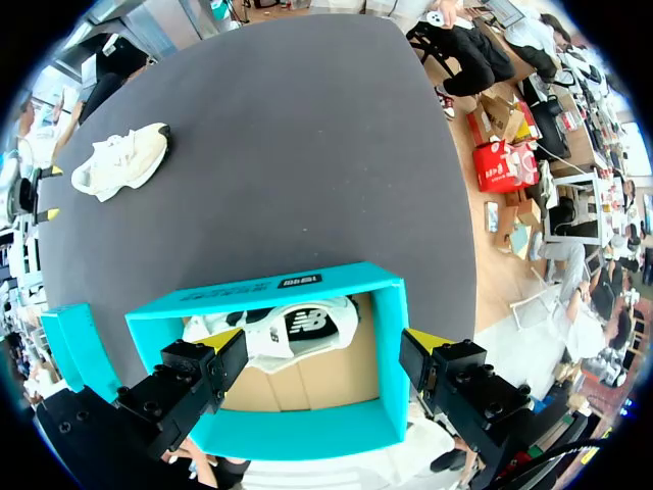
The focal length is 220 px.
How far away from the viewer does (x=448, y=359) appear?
0.06 m

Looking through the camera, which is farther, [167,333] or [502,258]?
[502,258]

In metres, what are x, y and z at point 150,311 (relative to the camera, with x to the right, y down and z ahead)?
(-0.227, 0.081, 0.205)

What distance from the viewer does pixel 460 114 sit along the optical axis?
1072 millimetres

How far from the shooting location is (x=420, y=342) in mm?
87

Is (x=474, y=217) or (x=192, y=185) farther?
(x=474, y=217)

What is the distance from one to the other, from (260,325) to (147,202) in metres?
0.34

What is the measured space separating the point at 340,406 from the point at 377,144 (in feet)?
1.68

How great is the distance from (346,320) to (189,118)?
1.523 feet

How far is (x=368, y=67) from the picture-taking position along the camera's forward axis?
0.33m

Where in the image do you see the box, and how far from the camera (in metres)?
[275,297], 0.217 metres

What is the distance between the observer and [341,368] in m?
0.36

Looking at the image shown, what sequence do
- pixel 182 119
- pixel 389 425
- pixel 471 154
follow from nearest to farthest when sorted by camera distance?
1. pixel 389 425
2. pixel 182 119
3. pixel 471 154

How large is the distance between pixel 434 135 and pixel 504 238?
122.6 centimetres

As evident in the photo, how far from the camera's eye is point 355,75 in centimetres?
32.6

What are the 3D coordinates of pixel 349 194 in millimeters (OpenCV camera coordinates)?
(40, -90, 342)

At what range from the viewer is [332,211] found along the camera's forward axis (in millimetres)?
343

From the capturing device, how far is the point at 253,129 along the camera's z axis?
12.80 inches
